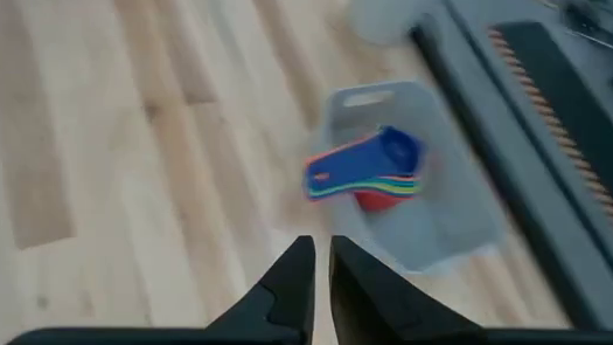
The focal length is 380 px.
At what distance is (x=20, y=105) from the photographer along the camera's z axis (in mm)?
363

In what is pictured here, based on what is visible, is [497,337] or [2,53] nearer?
[497,337]

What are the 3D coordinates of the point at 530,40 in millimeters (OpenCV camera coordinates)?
(400, -236, 710)

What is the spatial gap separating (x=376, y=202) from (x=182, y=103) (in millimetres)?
242

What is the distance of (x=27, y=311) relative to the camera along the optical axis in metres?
0.294

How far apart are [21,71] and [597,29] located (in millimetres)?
981

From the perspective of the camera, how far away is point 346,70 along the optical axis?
0.536 m

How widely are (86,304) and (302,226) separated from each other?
21.6 cm

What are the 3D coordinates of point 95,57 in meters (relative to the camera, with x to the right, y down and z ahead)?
(-0.233, -0.126, 0.414)

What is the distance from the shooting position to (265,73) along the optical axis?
1.597 feet

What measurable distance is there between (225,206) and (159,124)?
0.115 metres

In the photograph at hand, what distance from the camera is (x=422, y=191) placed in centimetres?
46.7

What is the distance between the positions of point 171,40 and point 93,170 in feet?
0.620

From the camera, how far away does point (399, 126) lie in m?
0.479

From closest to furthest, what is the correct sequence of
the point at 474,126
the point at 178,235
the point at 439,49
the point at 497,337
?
the point at 497,337 → the point at 178,235 → the point at 474,126 → the point at 439,49

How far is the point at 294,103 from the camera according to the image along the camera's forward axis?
481 mm

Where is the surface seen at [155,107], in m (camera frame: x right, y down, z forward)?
(-0.165, -0.071, 0.414)

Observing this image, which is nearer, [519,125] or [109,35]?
[109,35]

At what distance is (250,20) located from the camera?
1.696 feet

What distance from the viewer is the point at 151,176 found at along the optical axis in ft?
1.241

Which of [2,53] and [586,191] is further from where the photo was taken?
[586,191]

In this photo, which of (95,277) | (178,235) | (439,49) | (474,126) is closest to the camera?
(95,277)

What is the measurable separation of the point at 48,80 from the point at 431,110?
0.413 meters
